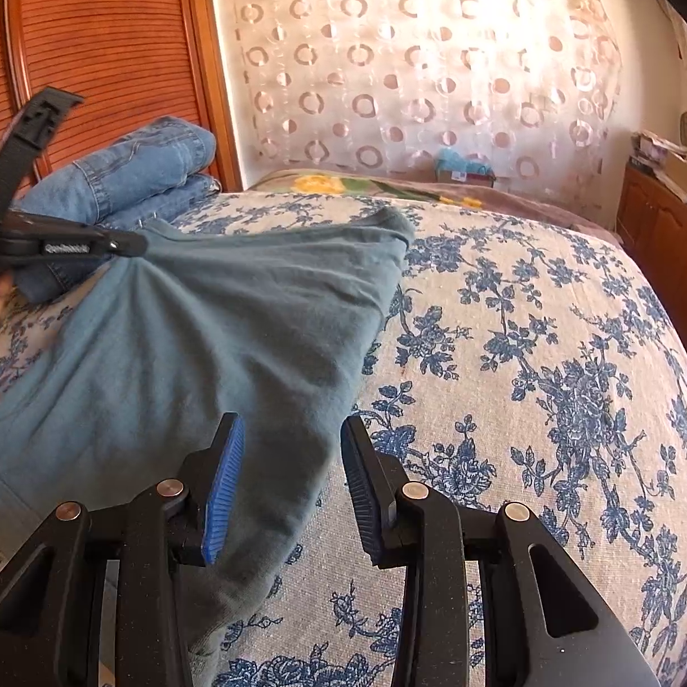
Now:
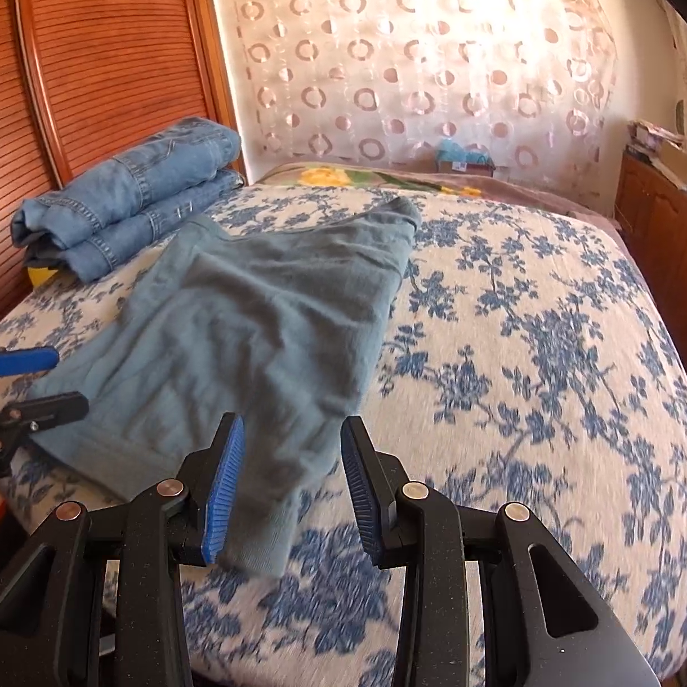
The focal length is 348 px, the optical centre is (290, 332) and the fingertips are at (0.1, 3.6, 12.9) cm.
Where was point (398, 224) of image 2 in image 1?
[385, 241]
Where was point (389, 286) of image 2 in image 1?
[364, 329]
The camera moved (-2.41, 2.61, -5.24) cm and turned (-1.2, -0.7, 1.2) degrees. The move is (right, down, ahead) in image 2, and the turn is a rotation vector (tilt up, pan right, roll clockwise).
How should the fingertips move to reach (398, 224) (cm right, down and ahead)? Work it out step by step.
In image 1: (385, 241)
Lens distortion: too large to triangulate
Depth ≈ 28.0 cm
Right of the camera ≈ 9.4 cm
Down from the camera ≈ -9.4 cm
Offset = (right, down, depth) - fingertips = (9.4, -9.4, 28.0) - (0.1, 3.6, 12.9) = (9.3, -13.0, 15.1) cm
Between the fingers? no
